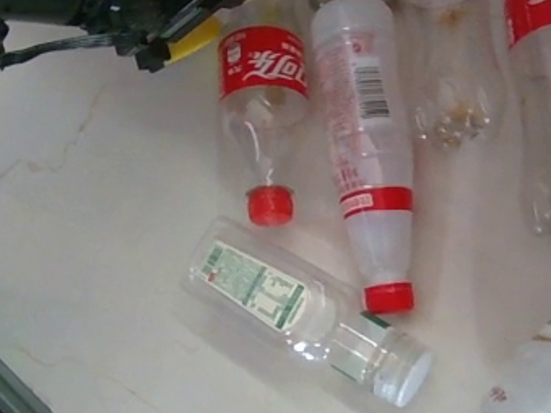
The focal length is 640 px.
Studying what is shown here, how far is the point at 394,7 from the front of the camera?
0.445 m

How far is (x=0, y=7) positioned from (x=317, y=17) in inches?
7.68

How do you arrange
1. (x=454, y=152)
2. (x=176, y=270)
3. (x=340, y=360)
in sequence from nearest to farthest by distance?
1. (x=340, y=360)
2. (x=454, y=152)
3. (x=176, y=270)

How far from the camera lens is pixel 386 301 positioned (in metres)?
0.387

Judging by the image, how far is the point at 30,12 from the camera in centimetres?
35.0

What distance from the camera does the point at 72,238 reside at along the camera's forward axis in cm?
53.3

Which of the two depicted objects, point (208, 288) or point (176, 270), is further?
point (176, 270)

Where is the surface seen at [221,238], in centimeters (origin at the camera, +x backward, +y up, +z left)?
(-41.2, -2.1, 3.4)

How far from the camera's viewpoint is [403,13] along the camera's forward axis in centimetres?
44.8

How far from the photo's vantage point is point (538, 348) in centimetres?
31.8

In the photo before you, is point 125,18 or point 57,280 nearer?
point 125,18

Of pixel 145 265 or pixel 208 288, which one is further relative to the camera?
pixel 145 265

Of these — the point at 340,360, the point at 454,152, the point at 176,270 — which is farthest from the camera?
the point at 176,270

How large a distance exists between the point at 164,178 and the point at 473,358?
0.274 m

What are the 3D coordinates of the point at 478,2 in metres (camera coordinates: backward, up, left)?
(-0.430, 0.136, -0.136)

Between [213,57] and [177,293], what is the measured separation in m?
0.192

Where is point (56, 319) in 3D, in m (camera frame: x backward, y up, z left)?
(-0.515, -0.091, 0.174)

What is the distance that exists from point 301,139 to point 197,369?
0.596 feet

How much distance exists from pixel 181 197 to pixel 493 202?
0.768 feet

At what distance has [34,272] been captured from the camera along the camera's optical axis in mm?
538

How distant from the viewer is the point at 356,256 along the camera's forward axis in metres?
0.402

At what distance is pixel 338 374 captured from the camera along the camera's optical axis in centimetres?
41.0

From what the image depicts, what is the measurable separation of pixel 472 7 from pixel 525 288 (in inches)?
7.54
